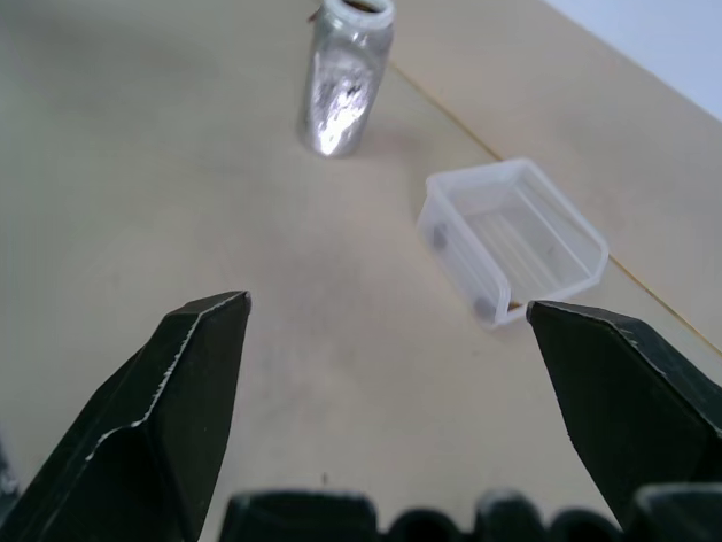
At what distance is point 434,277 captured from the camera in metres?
0.31

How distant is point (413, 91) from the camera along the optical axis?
450mm

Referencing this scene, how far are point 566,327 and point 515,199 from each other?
0.931 feet

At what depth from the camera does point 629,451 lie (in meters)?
0.07

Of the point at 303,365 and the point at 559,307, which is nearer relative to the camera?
the point at 559,307

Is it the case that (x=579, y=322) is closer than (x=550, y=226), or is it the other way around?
(x=579, y=322)

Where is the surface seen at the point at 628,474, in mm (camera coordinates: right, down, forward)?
(42, 32, 72)

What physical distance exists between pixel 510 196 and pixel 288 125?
0.19m

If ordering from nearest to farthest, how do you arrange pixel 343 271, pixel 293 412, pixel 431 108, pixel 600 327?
pixel 600 327 → pixel 293 412 → pixel 343 271 → pixel 431 108

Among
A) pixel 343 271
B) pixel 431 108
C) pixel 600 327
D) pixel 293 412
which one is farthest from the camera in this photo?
pixel 431 108

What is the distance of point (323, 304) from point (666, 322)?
0.27 meters

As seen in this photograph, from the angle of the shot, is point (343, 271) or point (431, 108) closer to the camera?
point (343, 271)

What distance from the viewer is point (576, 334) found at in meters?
0.09

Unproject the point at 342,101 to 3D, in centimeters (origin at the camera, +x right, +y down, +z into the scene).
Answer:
(-1.3, -12.2, 32.5)

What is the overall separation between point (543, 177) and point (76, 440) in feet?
1.14

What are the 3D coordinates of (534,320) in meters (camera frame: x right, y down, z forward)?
(0.039, 0.011, 0.102)

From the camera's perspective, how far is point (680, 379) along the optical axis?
0.07 m

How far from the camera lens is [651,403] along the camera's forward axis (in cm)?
6.7

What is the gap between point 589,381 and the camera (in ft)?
0.27

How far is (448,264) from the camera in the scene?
1.038ft

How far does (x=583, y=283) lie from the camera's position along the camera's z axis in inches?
12.50

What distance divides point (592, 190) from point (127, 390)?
458mm

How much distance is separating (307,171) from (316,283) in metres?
0.10
